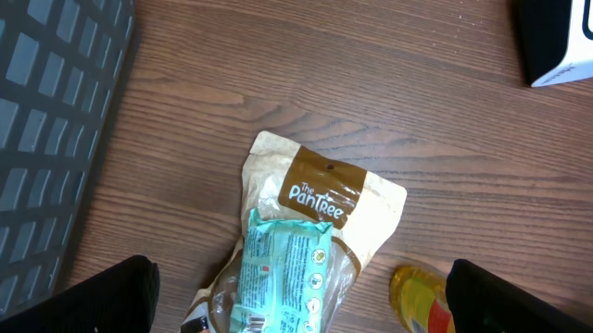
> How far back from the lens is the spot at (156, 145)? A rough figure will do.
around 30cm
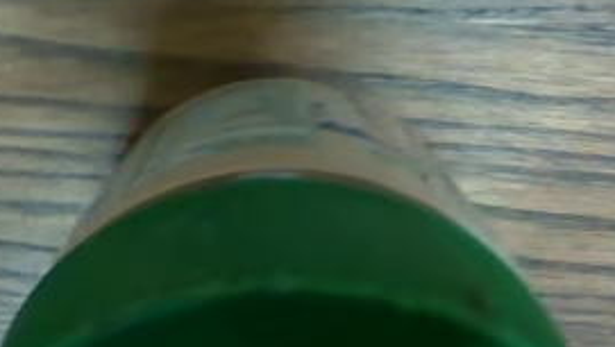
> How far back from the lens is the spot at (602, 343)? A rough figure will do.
around 15cm
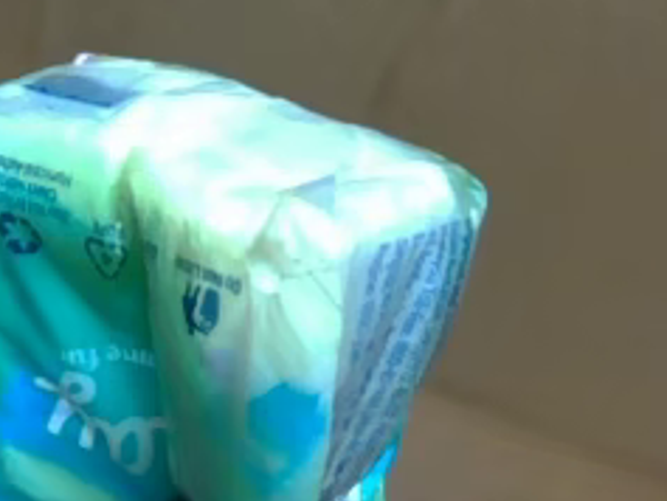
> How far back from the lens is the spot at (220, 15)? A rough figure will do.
around 36cm
